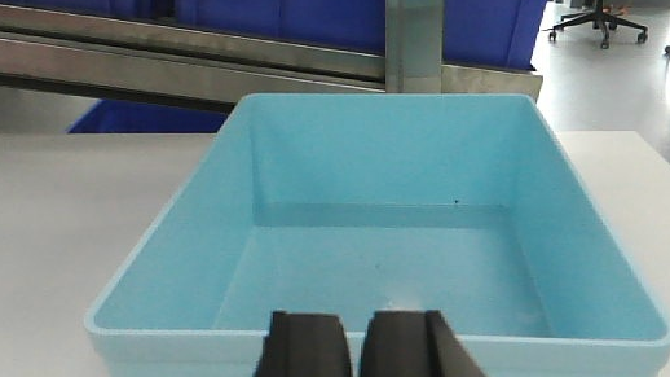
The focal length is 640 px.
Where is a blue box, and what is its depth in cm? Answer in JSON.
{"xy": [352, 206], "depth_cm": 55.4}
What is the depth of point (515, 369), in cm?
26.1
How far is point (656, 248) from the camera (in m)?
0.514
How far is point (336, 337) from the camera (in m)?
0.100
